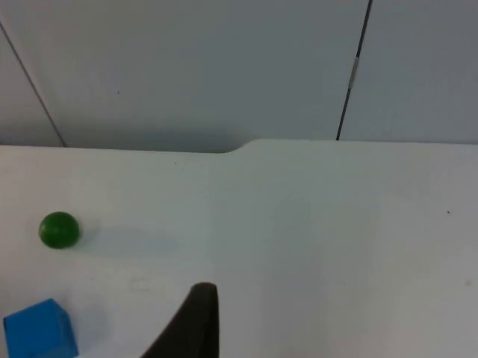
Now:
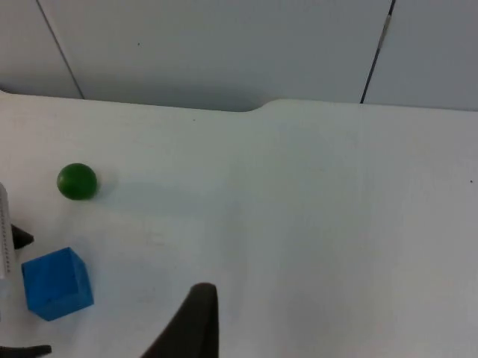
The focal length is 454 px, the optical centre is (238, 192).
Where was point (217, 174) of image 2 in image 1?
[200, 215]
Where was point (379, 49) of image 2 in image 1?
[350, 89]
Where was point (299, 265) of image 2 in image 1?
[285, 303]
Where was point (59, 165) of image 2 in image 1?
[41, 214]
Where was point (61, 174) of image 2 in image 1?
[43, 224]
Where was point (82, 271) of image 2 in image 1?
[65, 322]
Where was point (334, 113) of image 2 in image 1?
[311, 150]
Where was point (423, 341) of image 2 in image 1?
out of view
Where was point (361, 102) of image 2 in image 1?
[336, 139]
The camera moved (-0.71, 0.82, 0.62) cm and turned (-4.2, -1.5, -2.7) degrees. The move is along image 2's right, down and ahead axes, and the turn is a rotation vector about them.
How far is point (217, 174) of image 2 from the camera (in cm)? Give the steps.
Match in image 1: (200, 215)
Lens distortion: small
Without the rotation = (200, 215) rotated by (4.2, 1.5, 2.7) degrees = (212, 180)
Shift in y = 180 - 174 = 6 px, too small to triangulate
Depth by eye ≈ 56.9 cm
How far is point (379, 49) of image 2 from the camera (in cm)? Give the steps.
Match in image 1: (350, 89)
Lens distortion: small
Without the rotation = (350, 89) rotated by (4.2, 1.5, 2.7) degrees = (371, 58)
Shift in y = 58 - 49 = 9 px, too small to triangulate
Depth by eye ≈ 53.4 cm
